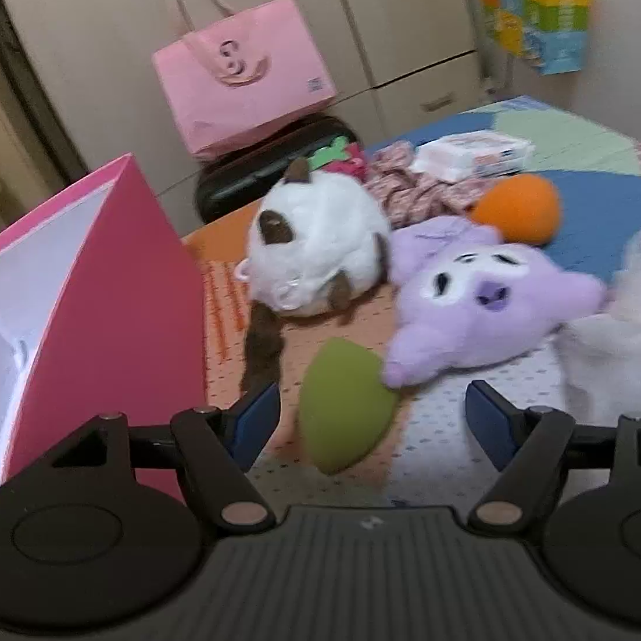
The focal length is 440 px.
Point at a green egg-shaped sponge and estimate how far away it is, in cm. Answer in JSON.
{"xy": [347, 407], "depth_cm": 15.8}
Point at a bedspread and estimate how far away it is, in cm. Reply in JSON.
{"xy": [441, 443], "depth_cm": 16.6}
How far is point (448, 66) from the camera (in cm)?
105.8
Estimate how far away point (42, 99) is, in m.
0.71
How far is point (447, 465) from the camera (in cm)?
15.8
